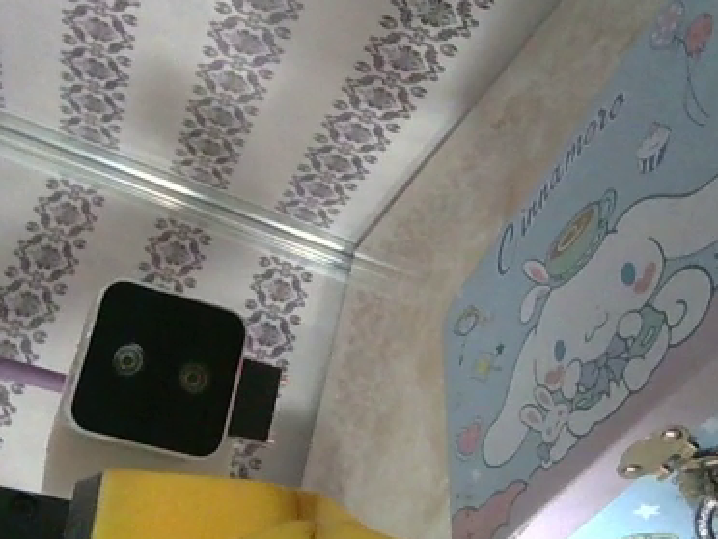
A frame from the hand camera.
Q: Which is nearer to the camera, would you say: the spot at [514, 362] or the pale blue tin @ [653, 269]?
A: the pale blue tin @ [653, 269]
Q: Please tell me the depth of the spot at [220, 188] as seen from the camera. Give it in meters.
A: approx. 0.901 meters
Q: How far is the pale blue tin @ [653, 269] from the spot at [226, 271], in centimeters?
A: approx. 74.0 centimeters
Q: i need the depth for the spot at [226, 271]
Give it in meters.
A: approx. 0.910 meters
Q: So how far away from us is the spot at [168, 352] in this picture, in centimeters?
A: approx. 20.0 centimeters
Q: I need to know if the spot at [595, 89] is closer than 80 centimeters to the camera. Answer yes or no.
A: yes
